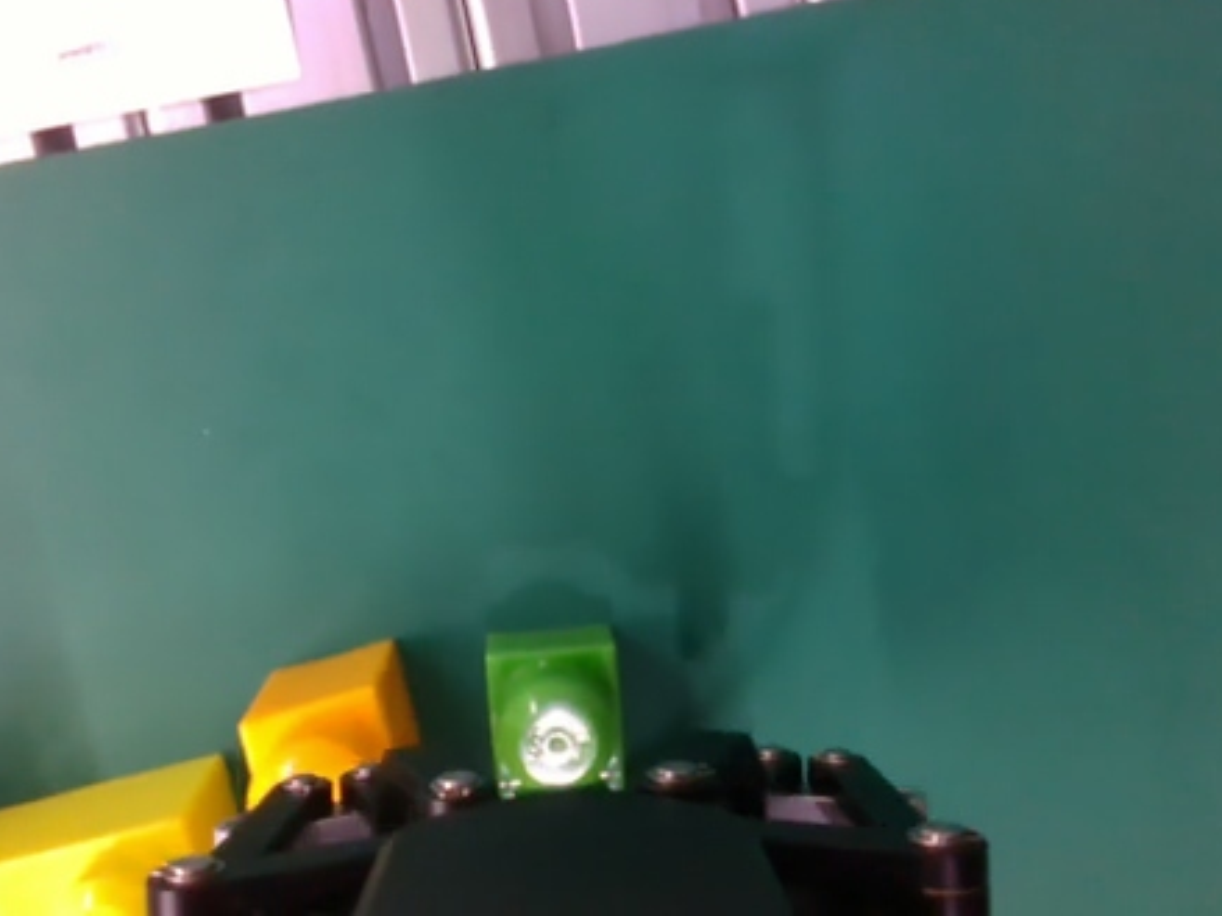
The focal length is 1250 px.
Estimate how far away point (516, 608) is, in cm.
31.5
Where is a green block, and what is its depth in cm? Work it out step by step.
Pixel: (549, 666)
Endpoints: (492, 715), (620, 707)
Size in pixels = √((620 − 492)² + (715 − 707)²) = 128 px
Physical size ≈ 2.9 cm
Distance from the camera = focal length × physical size / size in pixels = 1250 × 2.9 / 128 = 28.3 cm
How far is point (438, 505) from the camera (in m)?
0.310
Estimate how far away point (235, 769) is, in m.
0.316
